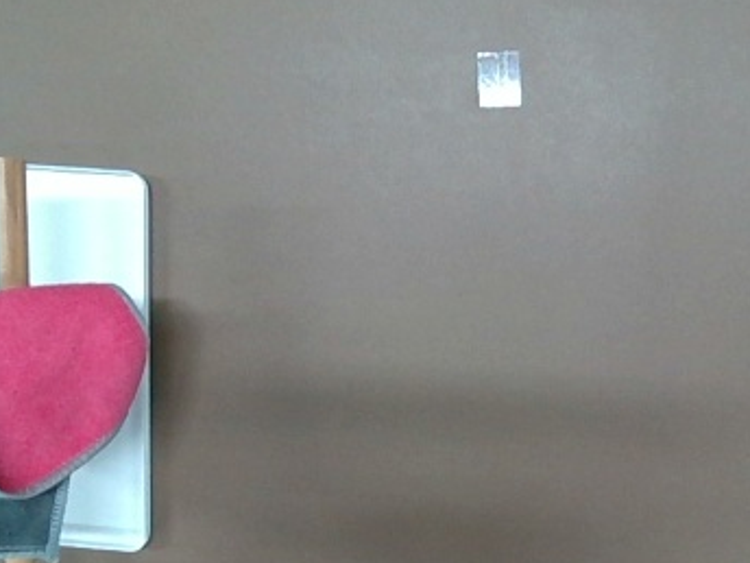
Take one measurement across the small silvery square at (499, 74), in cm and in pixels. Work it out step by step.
Real span ≈ 3.2 cm
Edge pixels: (499, 51), (499, 108)
Span in pixels = 108 - 51 = 57 px
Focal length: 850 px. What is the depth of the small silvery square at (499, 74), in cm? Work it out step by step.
Distance from the camera = focal length · real span / span in pixels = 850 · 3.2 / 57 = 47.7 cm
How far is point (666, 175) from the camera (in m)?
0.499
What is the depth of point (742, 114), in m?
0.491
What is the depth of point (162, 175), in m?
0.514
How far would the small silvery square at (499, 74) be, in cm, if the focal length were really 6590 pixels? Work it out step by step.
Distance from the camera = focal length · real span / span in pixels = 6590 · 3.2 / 57 = 370.0 cm
